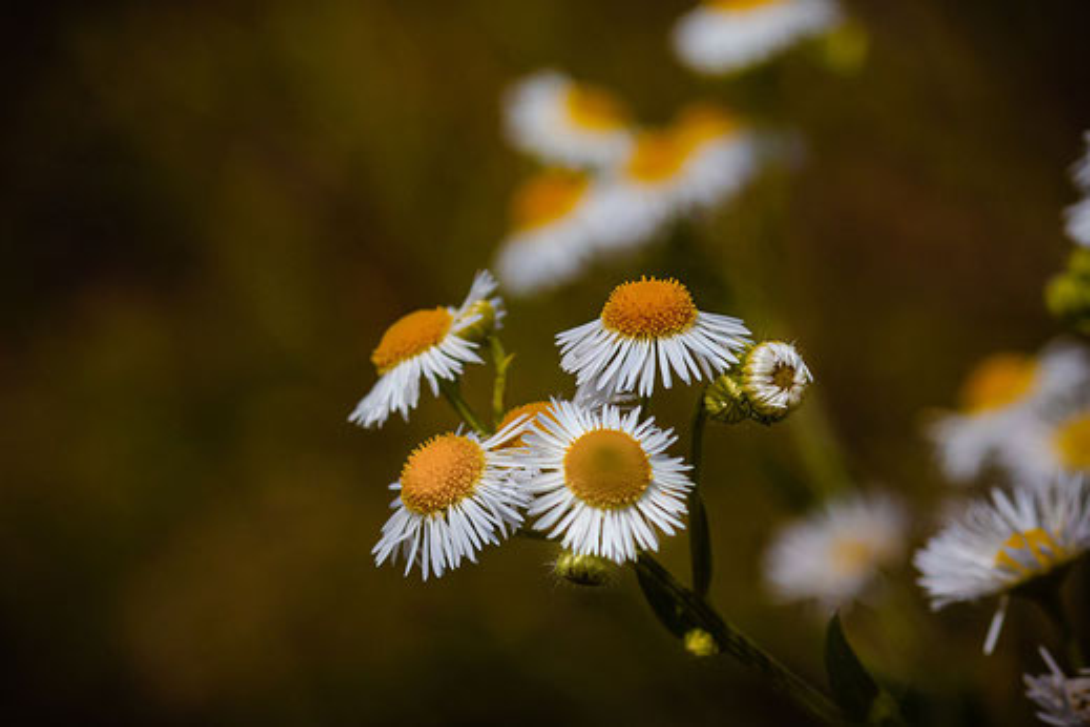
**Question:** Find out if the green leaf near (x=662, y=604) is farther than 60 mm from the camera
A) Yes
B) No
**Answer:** A

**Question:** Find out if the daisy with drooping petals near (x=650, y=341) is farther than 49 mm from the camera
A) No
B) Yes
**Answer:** B

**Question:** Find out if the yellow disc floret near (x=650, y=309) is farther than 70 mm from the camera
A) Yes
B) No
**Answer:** A

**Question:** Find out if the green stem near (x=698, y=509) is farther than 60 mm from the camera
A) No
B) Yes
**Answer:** B

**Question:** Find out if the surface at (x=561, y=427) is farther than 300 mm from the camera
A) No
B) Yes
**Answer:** A

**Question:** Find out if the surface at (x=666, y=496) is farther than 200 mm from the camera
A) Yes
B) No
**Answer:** B

